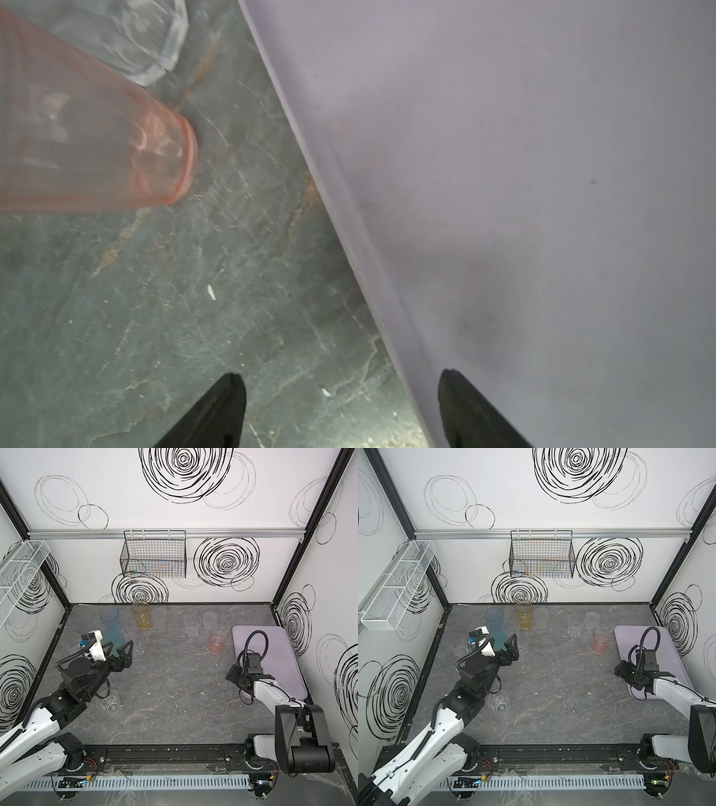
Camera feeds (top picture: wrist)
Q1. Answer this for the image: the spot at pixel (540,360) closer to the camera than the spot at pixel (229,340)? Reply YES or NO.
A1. YES

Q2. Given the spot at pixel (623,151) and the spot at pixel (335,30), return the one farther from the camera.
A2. spot at pixel (335,30)

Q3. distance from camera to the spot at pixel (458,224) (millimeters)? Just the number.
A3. 113

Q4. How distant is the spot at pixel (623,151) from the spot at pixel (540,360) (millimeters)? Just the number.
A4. 73

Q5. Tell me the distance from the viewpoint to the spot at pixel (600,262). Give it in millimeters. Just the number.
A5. 99

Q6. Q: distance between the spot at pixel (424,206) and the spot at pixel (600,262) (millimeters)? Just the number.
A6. 61

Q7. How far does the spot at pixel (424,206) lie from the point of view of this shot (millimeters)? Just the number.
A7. 117

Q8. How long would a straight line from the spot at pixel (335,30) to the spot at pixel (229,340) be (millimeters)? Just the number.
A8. 158

